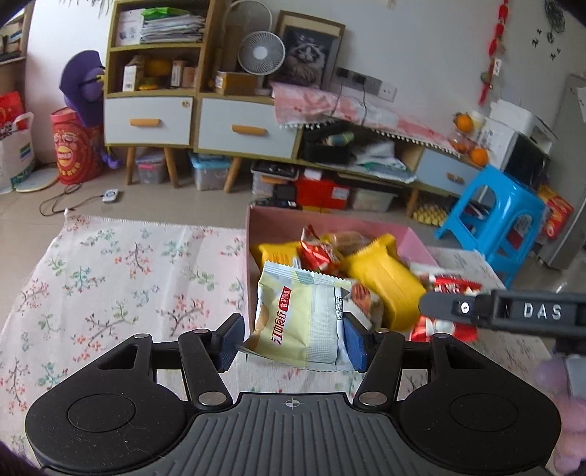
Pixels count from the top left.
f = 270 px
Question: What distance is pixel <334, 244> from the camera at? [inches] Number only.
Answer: 13.5

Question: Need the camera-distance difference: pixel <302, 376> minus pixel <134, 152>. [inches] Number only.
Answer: -27.3

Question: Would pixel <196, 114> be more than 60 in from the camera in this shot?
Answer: No

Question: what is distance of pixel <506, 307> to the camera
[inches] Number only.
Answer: 3.9

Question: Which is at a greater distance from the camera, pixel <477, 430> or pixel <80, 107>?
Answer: pixel <80, 107>

